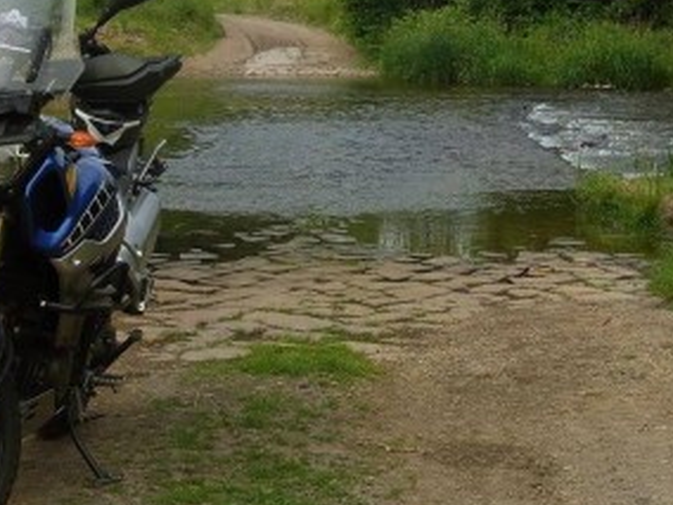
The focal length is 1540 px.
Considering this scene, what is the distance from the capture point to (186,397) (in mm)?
6177

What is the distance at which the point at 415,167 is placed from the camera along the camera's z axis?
1638cm

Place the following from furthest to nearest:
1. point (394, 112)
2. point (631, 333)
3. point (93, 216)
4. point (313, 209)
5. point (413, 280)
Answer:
point (394, 112), point (313, 209), point (413, 280), point (631, 333), point (93, 216)

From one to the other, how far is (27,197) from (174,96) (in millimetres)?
24427

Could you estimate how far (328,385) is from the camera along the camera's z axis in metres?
6.40

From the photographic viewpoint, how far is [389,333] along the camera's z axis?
777cm

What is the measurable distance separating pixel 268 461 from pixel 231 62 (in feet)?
118

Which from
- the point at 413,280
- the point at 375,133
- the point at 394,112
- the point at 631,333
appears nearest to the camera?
the point at 631,333

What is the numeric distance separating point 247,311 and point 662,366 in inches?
94.6

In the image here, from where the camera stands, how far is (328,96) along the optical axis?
28544 mm

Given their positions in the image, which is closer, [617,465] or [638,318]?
[617,465]

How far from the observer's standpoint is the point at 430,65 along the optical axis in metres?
35.3

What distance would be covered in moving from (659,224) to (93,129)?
6.64 meters

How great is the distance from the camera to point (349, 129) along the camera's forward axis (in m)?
21.0

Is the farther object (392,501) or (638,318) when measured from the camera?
(638,318)

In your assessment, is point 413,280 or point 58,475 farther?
point 413,280

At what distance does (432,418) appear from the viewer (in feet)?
19.5

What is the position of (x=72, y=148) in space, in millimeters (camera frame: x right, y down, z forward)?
(-772, -305, 4526)

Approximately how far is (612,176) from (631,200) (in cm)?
150

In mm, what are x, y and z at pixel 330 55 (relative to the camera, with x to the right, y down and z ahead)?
(-166, -5472, 42760)

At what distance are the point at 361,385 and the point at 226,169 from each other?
9671 millimetres

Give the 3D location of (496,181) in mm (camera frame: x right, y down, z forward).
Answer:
(1569, -697, 15100)

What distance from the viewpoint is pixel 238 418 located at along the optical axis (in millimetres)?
5794
